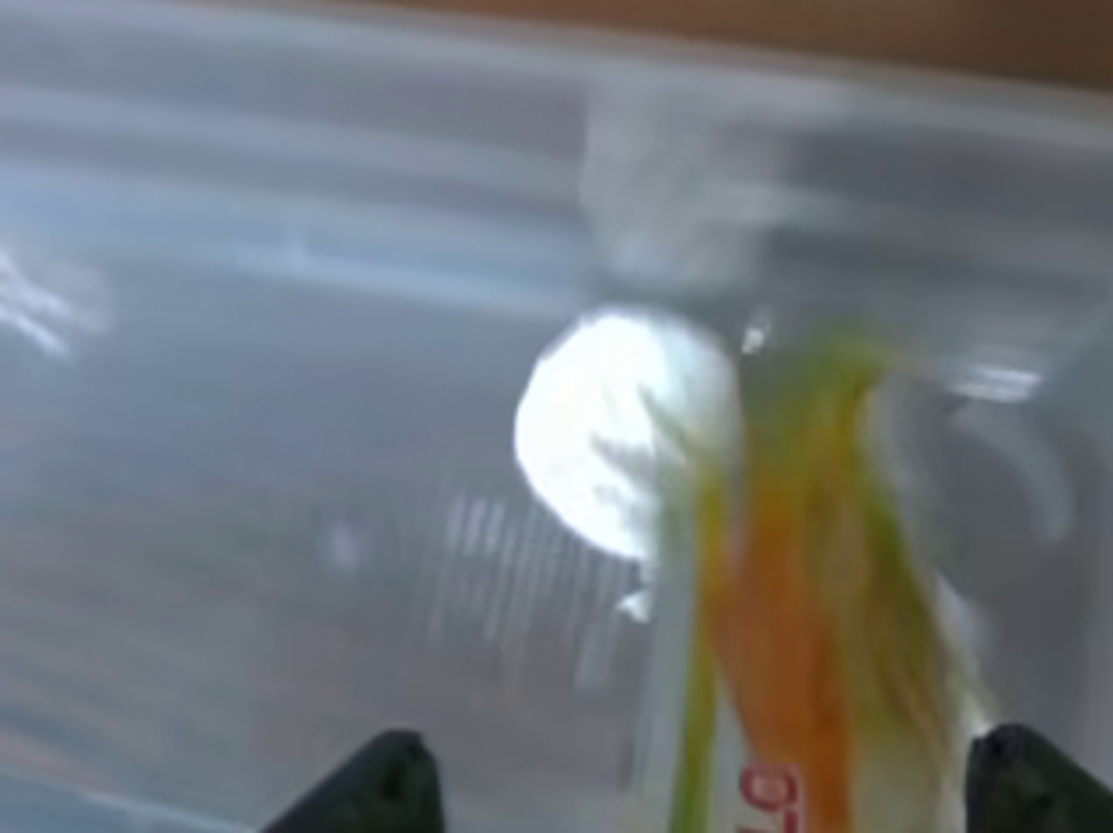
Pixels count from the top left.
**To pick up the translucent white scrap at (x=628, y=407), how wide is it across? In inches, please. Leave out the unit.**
2

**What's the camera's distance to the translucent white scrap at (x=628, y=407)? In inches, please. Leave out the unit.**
8

